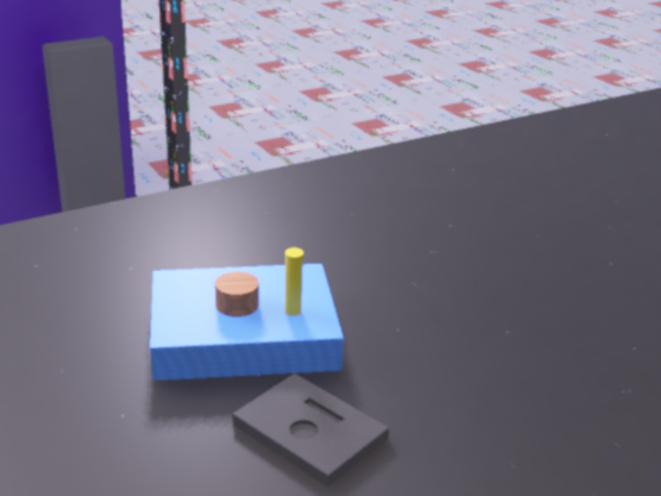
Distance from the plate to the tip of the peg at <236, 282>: 0.7 in
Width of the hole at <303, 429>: 0.7 in
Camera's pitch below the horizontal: 29 deg
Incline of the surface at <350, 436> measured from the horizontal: 0 deg
